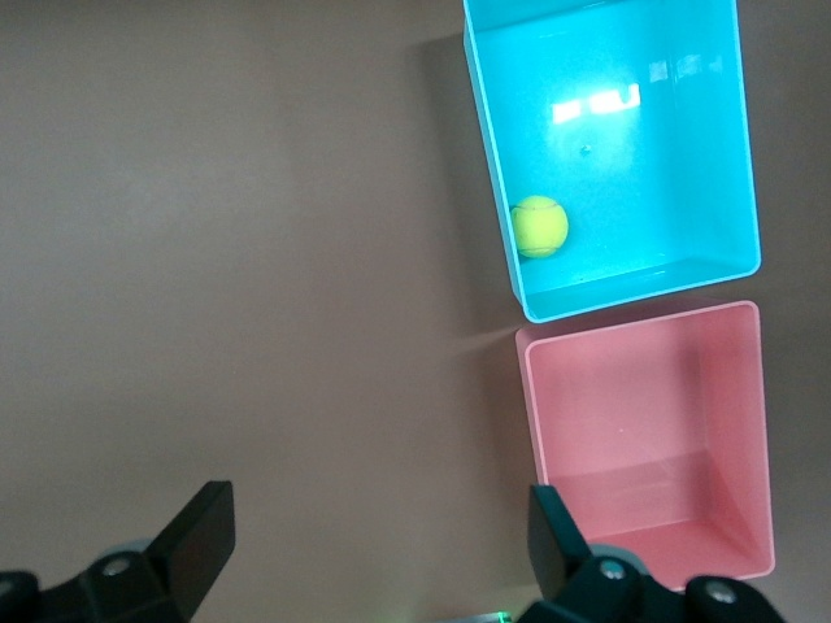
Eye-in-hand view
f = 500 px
Would moving the gripper 30 centimetres in its pointing direction leave it still before the tennis ball? (Y/N)
Y
For alignment with the tennis ball, what lateral step should the arm take? Round it. Write numbers in words.
right fourteen centimetres
